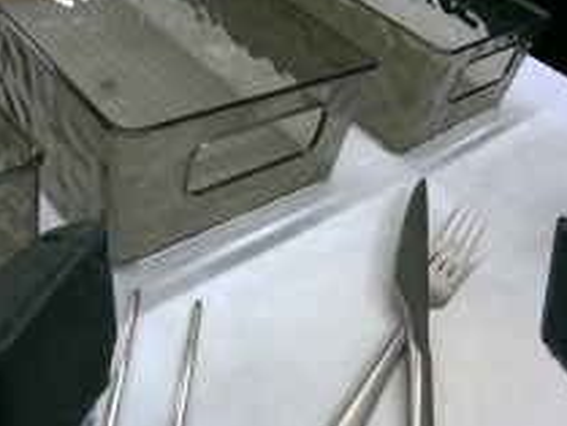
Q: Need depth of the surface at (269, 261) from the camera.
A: 0.287 m
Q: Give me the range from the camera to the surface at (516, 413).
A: 0.256 m
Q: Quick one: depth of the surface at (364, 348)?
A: 0.262 m
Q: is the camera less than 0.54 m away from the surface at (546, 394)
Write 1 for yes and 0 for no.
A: 1
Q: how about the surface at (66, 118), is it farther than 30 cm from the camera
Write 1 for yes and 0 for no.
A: 0
